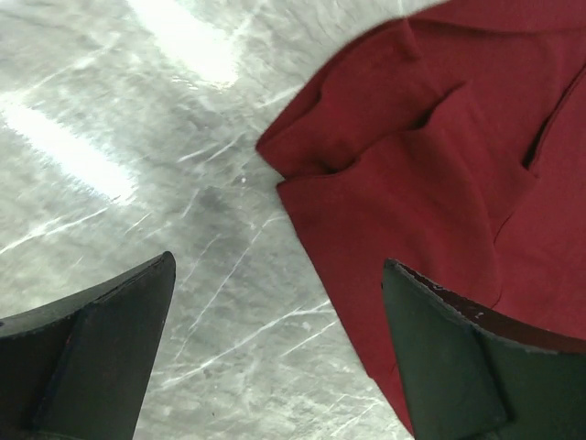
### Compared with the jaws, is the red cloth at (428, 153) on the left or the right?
Right.

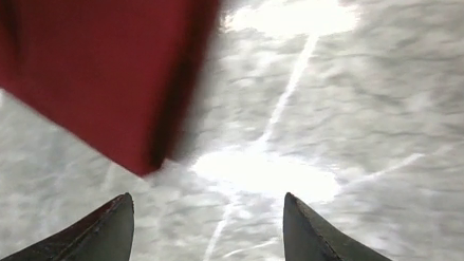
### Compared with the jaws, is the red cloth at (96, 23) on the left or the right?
Left.

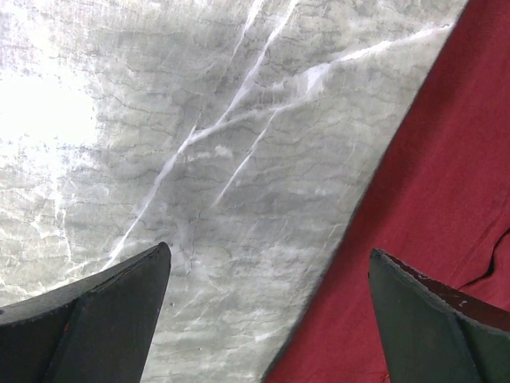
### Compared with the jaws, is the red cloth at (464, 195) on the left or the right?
Right.

